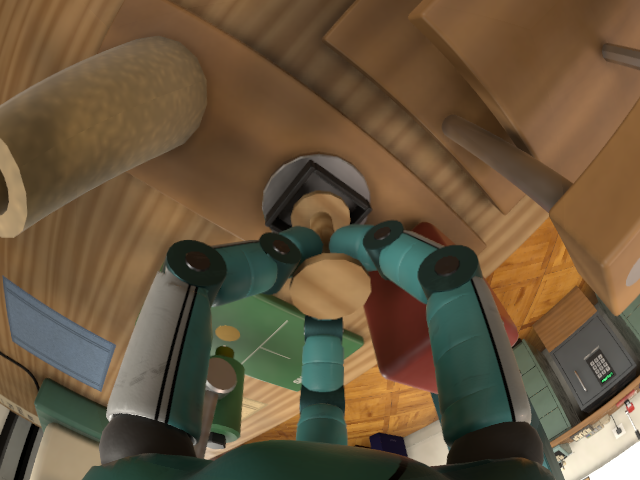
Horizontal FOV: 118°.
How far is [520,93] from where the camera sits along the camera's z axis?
0.092 meters

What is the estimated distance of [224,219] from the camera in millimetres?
186

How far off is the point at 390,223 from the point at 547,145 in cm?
8.0

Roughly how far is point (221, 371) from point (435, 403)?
31.17 inches

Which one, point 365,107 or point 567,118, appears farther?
point 365,107

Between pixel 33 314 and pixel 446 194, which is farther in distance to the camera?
pixel 33 314

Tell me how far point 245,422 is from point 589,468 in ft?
7.809

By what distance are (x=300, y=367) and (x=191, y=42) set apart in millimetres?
282

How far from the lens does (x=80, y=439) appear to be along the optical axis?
0.987 feet

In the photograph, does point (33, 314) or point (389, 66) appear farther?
point (33, 314)

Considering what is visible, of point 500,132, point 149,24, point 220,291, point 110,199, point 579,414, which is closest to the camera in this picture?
point 220,291

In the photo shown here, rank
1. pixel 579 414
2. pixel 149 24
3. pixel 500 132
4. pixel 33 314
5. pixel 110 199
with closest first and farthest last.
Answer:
pixel 149 24 → pixel 500 132 → pixel 110 199 → pixel 33 314 → pixel 579 414

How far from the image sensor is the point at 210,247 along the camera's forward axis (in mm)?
90

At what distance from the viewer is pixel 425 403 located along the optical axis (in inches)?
81.82

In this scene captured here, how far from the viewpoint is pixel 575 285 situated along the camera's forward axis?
4.915 ft

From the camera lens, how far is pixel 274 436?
2215 millimetres

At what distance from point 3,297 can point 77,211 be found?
218mm

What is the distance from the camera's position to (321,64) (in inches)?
6.06

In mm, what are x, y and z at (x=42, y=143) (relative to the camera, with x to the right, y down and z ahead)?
(-67, -23, 51)

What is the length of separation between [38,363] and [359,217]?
19.83 inches

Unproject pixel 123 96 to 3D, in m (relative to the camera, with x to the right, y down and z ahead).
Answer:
(-0.065, -0.047, 0.081)

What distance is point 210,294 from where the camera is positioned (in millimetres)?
81

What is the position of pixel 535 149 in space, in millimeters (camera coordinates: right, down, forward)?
(91, -38, 106)
